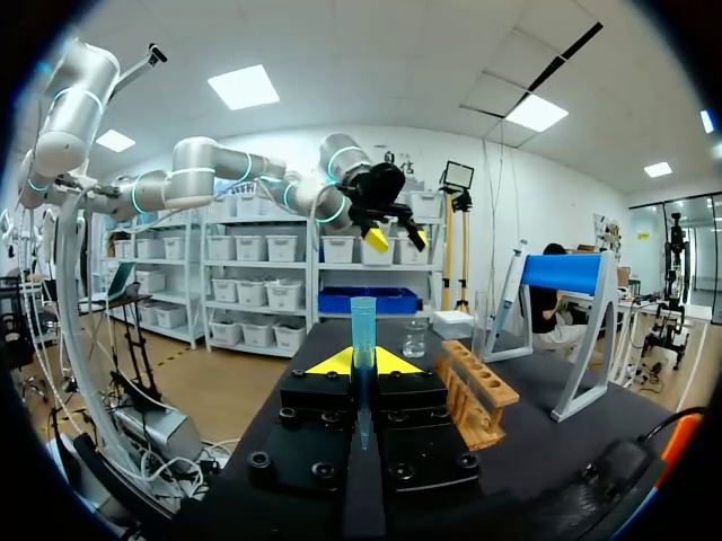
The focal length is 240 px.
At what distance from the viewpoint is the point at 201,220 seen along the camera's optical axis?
2071 mm

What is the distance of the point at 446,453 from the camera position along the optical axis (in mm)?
48

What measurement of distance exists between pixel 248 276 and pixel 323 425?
2.750 metres

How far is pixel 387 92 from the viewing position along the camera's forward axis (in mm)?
1906

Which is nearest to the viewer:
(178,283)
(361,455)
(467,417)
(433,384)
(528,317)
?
(433,384)

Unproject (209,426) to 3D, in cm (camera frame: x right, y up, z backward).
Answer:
(-93.6, -98.0, -93.6)

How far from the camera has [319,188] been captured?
1.691ft

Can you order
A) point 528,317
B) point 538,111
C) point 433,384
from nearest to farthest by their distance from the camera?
point 433,384 < point 528,317 < point 538,111

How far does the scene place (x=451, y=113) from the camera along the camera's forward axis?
2.134 m

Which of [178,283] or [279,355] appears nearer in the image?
[279,355]

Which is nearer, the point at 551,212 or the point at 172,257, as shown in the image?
the point at 172,257

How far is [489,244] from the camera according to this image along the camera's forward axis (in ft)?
8.475

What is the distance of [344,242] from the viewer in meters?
2.053

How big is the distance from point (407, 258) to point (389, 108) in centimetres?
164.2

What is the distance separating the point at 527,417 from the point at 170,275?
3.712m

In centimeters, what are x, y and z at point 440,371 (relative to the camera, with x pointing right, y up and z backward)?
(13.5, -19.5, -38.2)

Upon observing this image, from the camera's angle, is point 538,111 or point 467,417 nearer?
point 467,417

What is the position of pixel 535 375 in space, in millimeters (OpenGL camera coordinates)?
(373, -248, -381)

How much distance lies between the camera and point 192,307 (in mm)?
2131

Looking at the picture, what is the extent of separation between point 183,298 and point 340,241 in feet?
6.093

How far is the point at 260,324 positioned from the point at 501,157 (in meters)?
3.491

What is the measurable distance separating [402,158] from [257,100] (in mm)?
1754

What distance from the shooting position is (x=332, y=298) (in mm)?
1974
